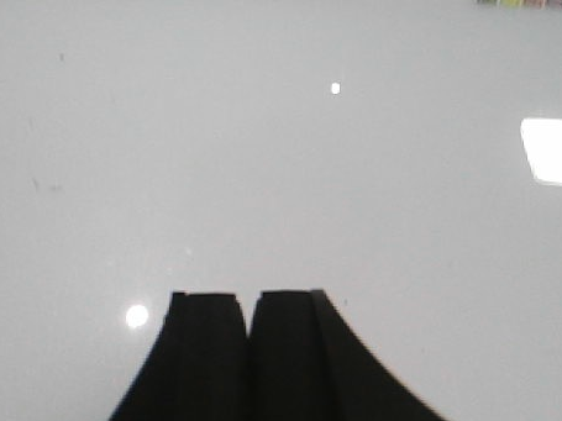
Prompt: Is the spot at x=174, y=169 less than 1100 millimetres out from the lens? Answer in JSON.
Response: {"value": true}

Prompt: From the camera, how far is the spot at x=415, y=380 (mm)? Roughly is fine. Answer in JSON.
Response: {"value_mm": 440}

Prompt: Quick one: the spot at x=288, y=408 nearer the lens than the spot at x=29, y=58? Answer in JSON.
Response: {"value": true}

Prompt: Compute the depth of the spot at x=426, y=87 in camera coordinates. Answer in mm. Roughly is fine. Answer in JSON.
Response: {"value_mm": 662}

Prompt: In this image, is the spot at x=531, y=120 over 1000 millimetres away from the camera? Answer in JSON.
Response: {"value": false}

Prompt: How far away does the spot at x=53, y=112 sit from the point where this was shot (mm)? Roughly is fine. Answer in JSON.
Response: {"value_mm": 618}

